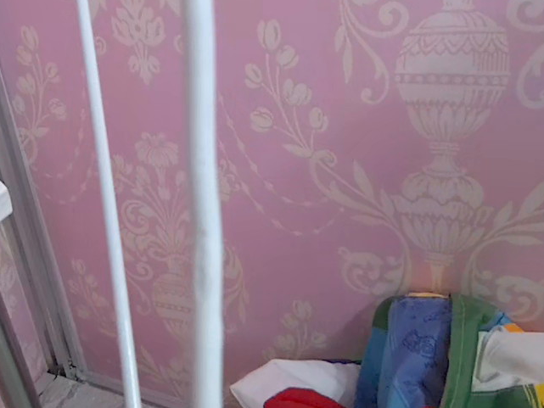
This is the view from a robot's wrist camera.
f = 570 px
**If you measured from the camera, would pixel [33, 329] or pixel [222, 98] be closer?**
pixel [222, 98]

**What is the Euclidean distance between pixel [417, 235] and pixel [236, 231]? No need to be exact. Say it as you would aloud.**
eighteen centimetres

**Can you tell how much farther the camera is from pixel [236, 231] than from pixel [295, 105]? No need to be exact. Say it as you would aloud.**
nine centimetres

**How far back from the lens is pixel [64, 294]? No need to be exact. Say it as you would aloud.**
seventy-four centimetres

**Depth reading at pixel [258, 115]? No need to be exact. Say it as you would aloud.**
fifty-two centimetres

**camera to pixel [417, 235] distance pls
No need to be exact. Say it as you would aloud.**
fifty-three centimetres

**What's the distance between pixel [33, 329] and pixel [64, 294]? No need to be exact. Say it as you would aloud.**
six centimetres

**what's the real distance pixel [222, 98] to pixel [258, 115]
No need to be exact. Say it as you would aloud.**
four centimetres

